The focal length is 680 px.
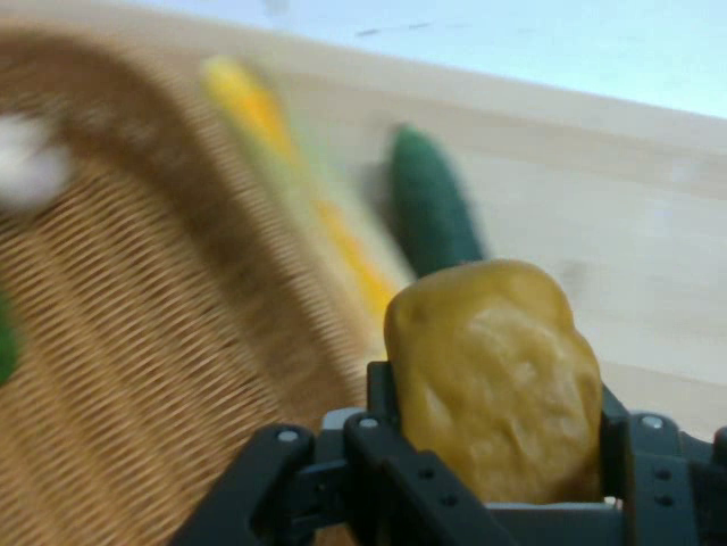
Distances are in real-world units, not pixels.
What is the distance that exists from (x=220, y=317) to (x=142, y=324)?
0.04 meters

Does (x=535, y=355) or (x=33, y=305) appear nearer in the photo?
(x=535, y=355)

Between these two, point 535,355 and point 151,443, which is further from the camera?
point 151,443

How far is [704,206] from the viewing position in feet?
1.26

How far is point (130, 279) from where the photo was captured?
0.35 m

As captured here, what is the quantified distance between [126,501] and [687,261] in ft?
1.03

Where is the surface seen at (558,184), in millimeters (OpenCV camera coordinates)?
(109, -49, 389)

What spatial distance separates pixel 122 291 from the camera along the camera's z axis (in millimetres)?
349

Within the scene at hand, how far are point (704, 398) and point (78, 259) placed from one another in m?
0.33

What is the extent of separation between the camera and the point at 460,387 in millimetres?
141

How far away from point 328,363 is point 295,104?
0.18 m

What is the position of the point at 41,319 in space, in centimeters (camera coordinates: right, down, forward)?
(-16.1, 2.3, 34.6)

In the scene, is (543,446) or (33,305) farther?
(33,305)

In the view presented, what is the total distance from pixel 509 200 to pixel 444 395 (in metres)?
0.26

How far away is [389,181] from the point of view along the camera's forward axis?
1.252ft

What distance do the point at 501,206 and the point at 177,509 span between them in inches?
9.07

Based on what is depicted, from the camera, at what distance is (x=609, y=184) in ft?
1.27

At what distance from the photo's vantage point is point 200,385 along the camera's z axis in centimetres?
34.0

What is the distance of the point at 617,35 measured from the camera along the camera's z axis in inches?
16.80

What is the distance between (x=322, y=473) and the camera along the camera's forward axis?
0.13 meters

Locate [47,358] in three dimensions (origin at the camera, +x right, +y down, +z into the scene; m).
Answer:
(-0.157, 0.043, 0.342)
